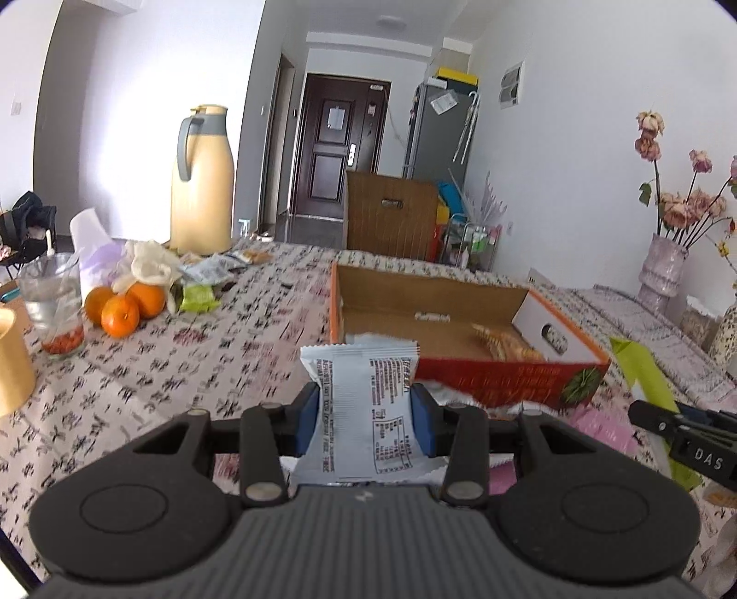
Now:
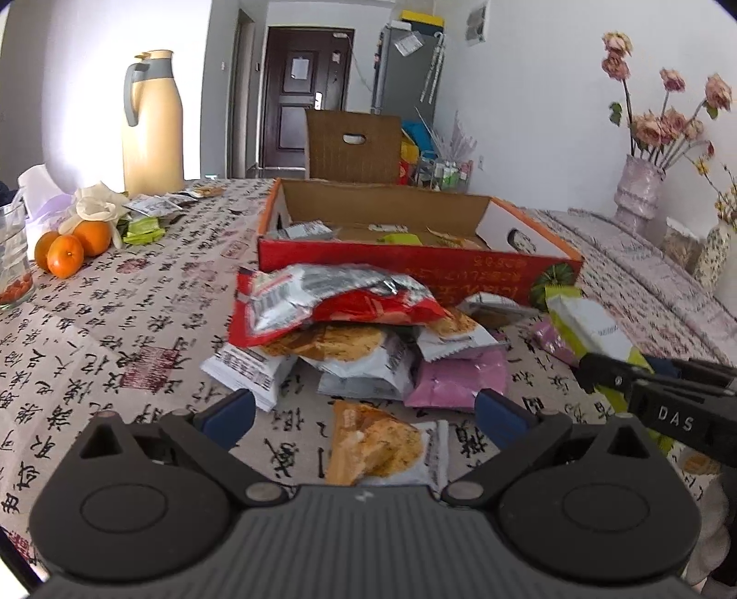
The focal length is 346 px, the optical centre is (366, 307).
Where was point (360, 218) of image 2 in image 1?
[407, 305]
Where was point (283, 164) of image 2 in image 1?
[313, 213]
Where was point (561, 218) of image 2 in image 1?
[588, 297]
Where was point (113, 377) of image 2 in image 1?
hidden
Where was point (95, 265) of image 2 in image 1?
[150, 328]
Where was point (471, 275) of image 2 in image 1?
[513, 382]
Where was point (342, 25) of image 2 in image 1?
[378, 77]
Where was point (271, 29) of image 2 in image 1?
[309, 75]
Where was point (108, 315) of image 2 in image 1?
[172, 392]
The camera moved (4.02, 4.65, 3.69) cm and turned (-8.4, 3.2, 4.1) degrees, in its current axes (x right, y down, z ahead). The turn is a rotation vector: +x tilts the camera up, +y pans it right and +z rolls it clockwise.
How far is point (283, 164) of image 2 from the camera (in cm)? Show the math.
Match in image 1: (313, 213)
Lens distortion: too large to triangulate
Depth by eye ~ 453.1 cm
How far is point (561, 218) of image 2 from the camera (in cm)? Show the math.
Match in image 1: (588, 297)
Lens distortion: too large to triangulate
Depth by eye ~ 76.5 cm
